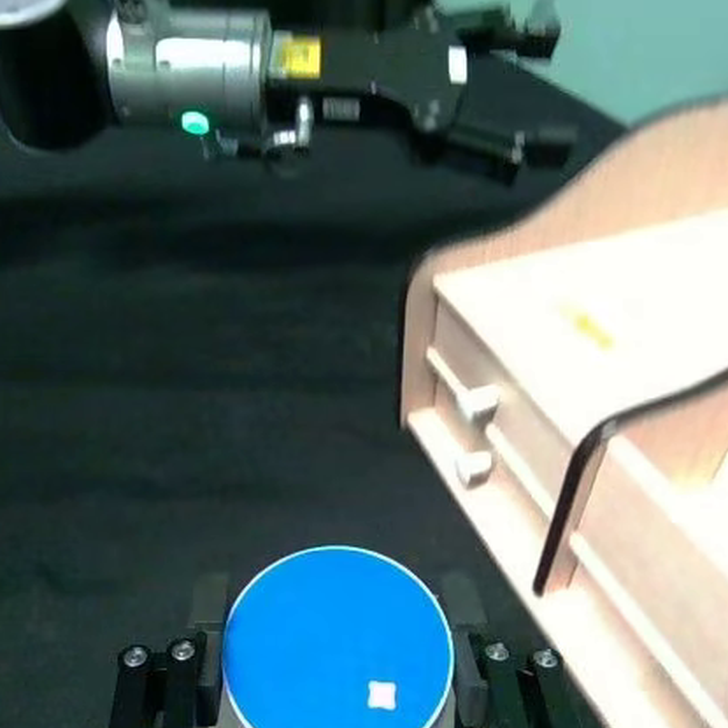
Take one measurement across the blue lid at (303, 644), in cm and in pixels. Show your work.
Real span ≈ 4.7 cm
Edges: (224, 647), (449, 641)
Span in the image = √((449 − 224)² + (647 − 641)²) = 225 px
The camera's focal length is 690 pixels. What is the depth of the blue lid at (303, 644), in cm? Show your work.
Distance = focal length × real span / span in the image = 690 × 4.7 / 225 = 14.4 cm
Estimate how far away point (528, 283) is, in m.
0.282
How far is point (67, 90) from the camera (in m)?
0.337
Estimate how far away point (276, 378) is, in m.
0.374
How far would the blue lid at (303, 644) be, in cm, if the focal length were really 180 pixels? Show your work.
Distance = focal length × real span / span in the image = 180 × 4.7 / 225 = 3.8 cm
